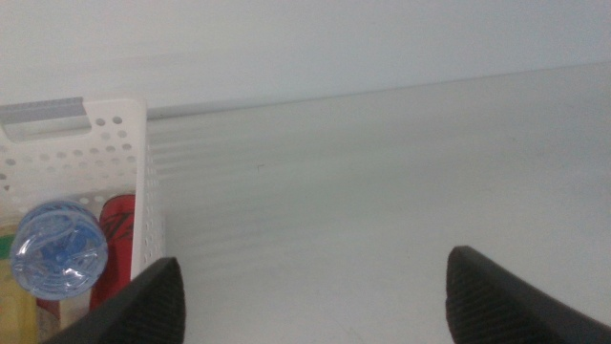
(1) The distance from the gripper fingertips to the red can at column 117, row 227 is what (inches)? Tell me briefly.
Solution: Close to 12.5 inches.
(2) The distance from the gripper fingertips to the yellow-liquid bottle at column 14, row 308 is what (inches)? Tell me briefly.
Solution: Close to 12.1 inches.
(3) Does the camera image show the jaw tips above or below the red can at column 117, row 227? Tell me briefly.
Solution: The jaw tips appear below the red can at column 117, row 227 in the camera image.
